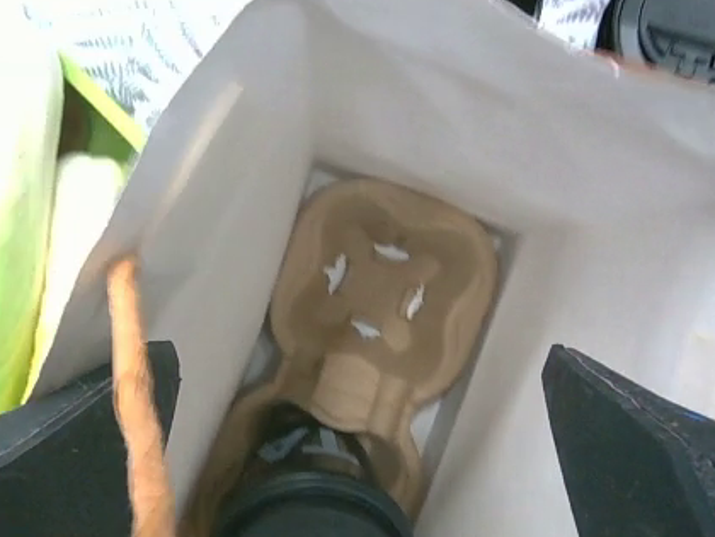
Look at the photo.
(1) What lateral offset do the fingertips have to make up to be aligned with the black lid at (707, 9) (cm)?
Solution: 17.3 cm right
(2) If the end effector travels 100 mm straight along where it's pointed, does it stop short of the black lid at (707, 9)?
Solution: Yes
